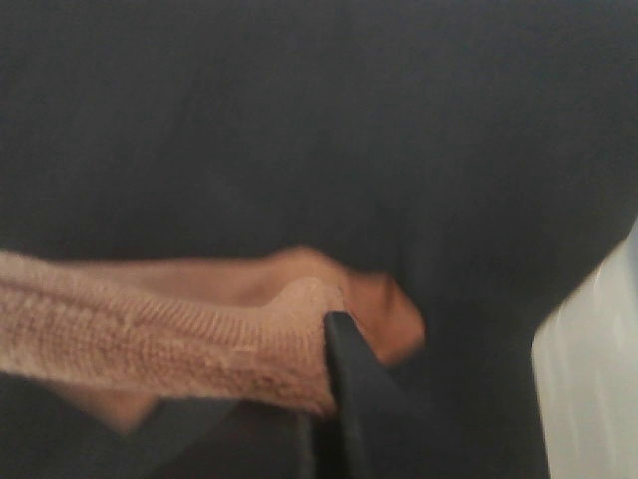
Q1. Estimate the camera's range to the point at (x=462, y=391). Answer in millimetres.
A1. 393 millimetres

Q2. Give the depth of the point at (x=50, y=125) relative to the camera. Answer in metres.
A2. 0.470 metres

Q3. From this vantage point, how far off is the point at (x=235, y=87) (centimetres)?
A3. 49.3 centimetres

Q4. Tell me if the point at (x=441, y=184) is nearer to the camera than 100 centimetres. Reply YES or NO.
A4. YES

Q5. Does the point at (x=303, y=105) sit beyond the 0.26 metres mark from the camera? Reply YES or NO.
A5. YES

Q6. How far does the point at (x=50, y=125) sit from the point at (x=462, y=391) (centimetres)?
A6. 43.3 centimetres

